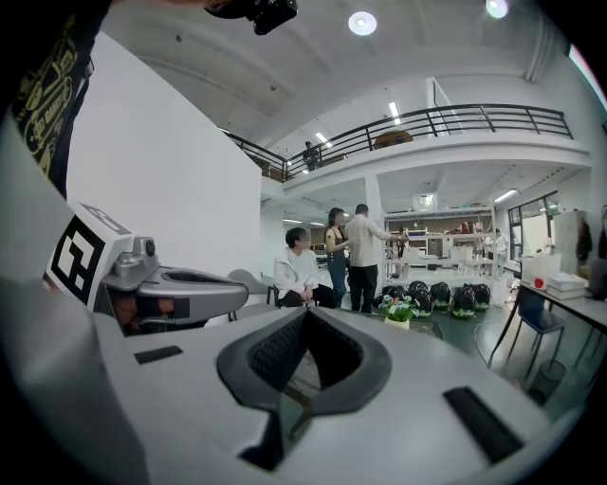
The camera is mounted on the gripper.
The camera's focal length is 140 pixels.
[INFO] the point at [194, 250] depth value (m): 1.04
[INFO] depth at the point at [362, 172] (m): 2.59
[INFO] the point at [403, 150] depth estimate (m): 1.98
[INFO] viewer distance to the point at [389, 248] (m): 2.42
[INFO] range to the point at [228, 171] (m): 1.32
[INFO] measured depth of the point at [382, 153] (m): 2.23
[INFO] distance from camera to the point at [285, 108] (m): 3.62
